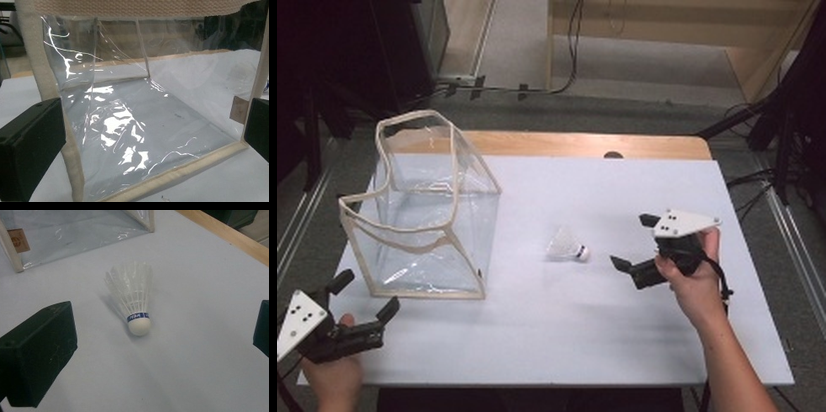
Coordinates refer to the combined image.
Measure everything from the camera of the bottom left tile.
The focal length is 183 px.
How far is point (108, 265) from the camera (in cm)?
29.2
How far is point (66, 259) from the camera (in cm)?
29.3
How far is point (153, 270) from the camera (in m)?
0.292
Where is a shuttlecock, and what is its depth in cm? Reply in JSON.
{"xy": [133, 299], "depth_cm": 20.7}
